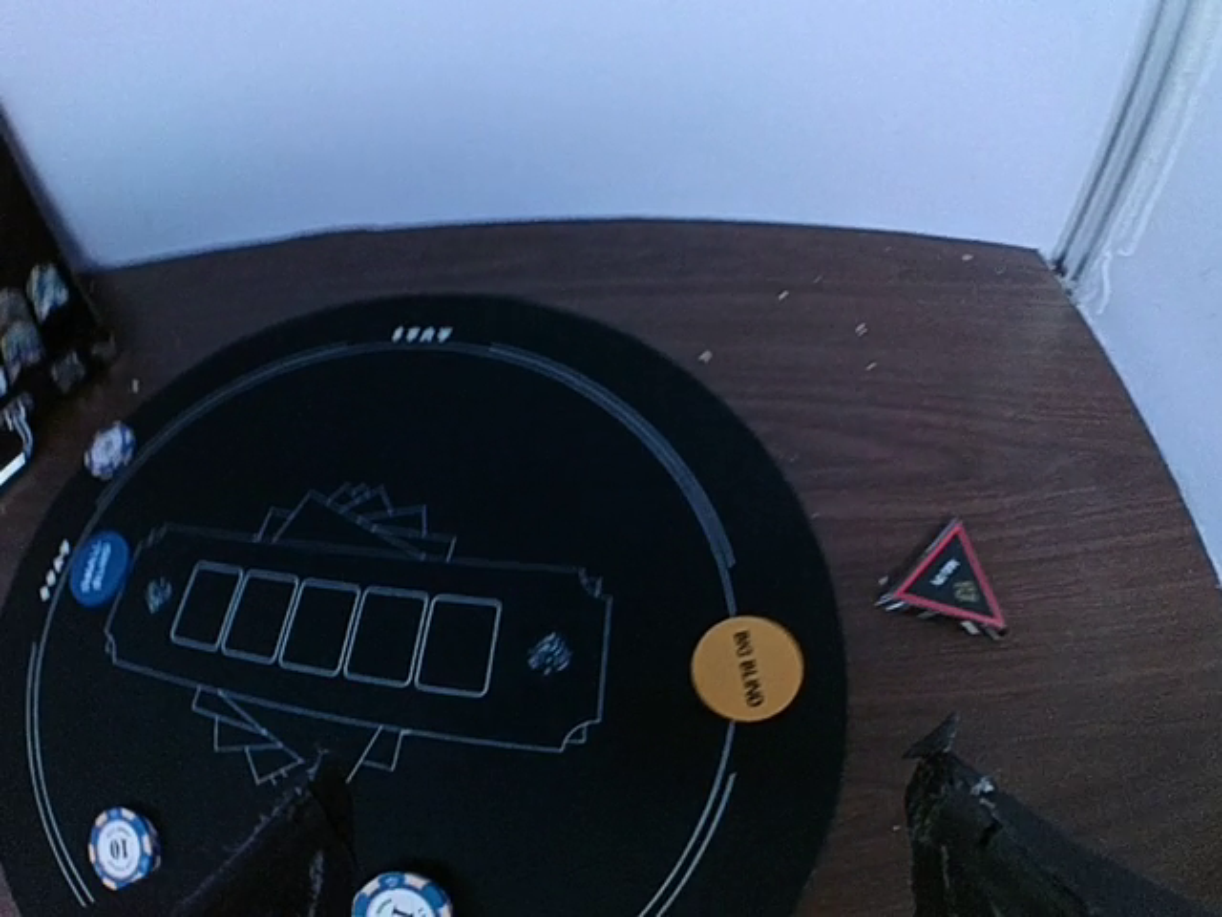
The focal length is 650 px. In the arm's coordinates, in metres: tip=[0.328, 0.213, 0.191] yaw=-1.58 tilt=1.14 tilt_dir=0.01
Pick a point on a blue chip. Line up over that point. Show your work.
Blue chip: at (104, 562)
Spot straight below the gripper: (653, 875)
Error right in the picture ≈ -0.312 m
Error up in the picture ≈ 0.128 m
Picture right, in the arm's axes = (cos(yaw), sin(yaw)) = (cos(-1.58), sin(-1.58)) = (-0.009, -1.000)
Picture up, in the arm's axes = (-sin(yaw), cos(yaw)) = (1.000, -0.009)
Move = error right × picture right + error up × picture up = -0.312 × (-0.009, -1.000) + 0.128 × (1.000, -0.009) = (0.131, 0.311) m
New position = tip + move = (0.328, 0.213) + (0.131, 0.311) = (0.459, 0.524) m
Length of the move = √(0.131² + 0.311²) = 0.337 m
Lined up before moving (within 0.02 m)? 0.337 ≥ 0.02, so no
